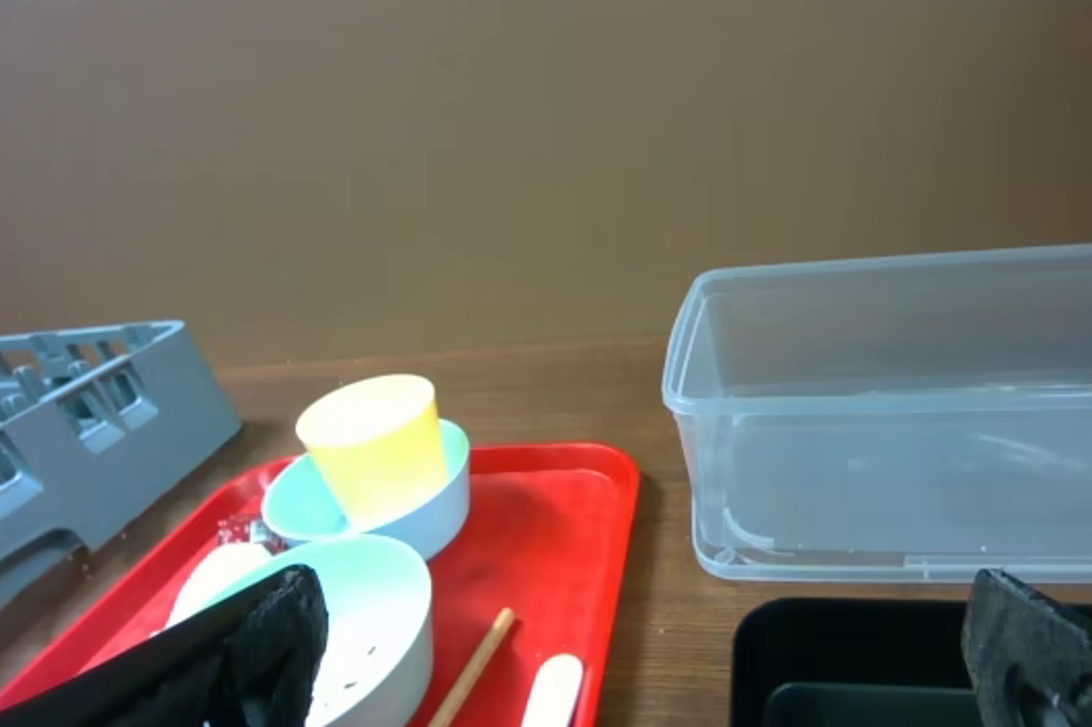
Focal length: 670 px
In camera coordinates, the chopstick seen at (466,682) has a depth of 11.7 in.
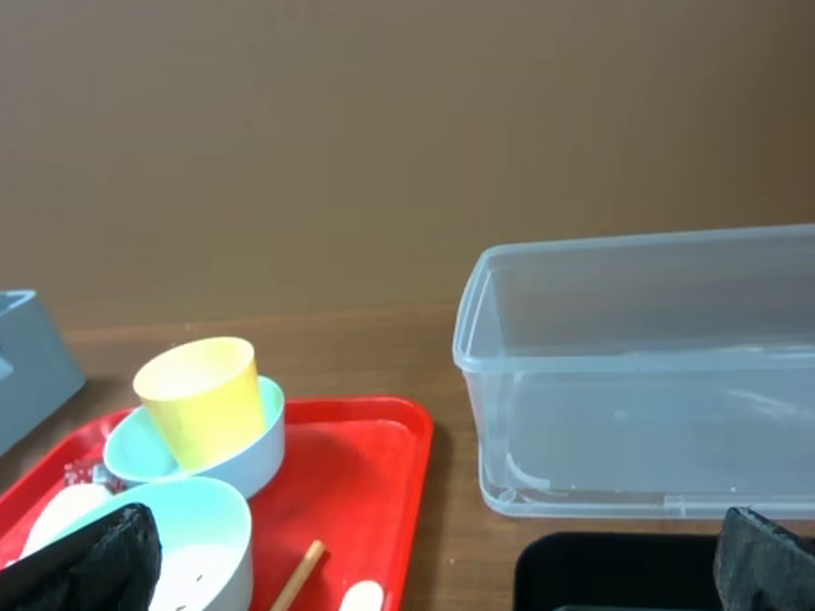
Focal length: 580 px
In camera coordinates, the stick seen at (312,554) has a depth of 12.8 in.
